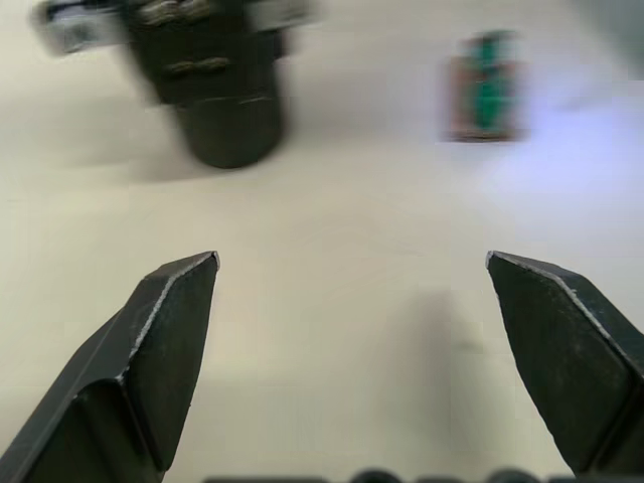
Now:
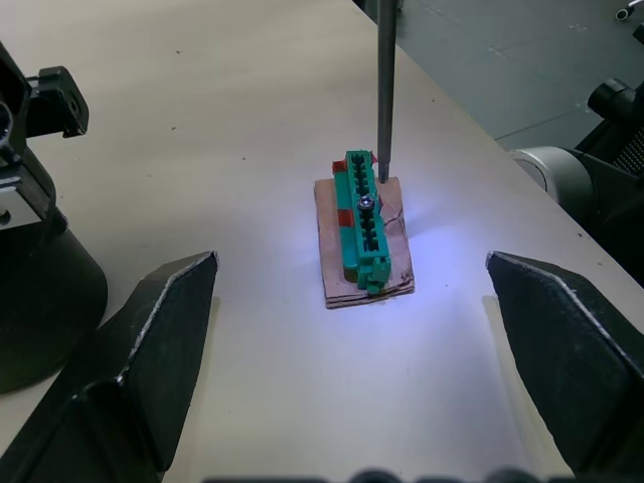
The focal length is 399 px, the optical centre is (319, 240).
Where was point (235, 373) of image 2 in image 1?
[348, 198]
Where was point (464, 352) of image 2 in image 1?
[516, 199]
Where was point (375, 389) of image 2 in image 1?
[448, 216]
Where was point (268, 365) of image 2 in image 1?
[371, 195]
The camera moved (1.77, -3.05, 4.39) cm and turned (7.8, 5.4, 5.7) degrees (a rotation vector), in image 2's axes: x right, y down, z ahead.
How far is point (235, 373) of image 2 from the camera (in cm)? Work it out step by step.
Same point in image 1: (348, 198)
Lens distortion: small
Without the rotation = (348, 198) rotated by (-7.8, -5.4, -5.7) degrees = (309, 252)
Parallax in y = 252 − 373 = -121 px
Pixels from centre = 252 − 240 = 12 px
Depth = (focal length × move down − pixels from centre × move ahead) ÷ parallax = (399 × (-3.05) − 12 × 4.39) ÷ (-121) = (-1216.95 − 52.68) ÷ (-121) = -1269.63 ÷ (-121) = 10.5 cm
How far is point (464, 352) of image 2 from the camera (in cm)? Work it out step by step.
Same point in image 1: (516, 199)
Lens distortion: small
Without the rotation = (516, 199) rotated by (-7.8, -5.4, -5.7) degrees = (468, 237)
Parallax in y = 237 − 352 = -115 px
Pixels from centre = 237 − 240 = -3 px
Depth = (focal length × move down − pixels from centre × move ahead) ÷ parallax = (399 × (-3.05) − (-3) × 4.39) ÷ (-115) = (-1216.95 − (-13.17)) ÷ (-115) = -1203.78 ÷ (-115) = 10.5 cm
